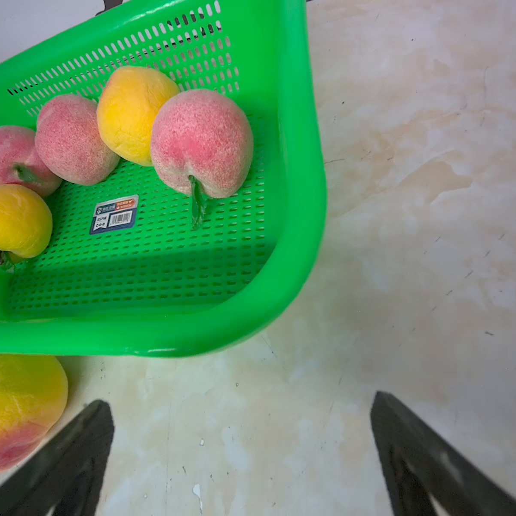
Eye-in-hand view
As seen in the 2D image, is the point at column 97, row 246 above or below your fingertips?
Above
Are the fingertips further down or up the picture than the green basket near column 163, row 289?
Down
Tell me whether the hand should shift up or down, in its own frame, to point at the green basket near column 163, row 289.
Down
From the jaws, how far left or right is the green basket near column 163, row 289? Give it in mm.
Left by 68 millimetres
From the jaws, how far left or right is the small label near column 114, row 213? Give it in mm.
Left by 132 millimetres
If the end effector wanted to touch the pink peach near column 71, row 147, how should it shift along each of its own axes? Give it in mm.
Left by 158 millimetres, up by 48 millimetres, forward by 211 millimetres
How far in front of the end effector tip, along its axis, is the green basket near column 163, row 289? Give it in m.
0.141 metres
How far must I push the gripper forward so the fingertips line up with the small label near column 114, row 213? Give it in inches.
8.5 inches
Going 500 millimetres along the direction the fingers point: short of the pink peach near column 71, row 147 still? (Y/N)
N
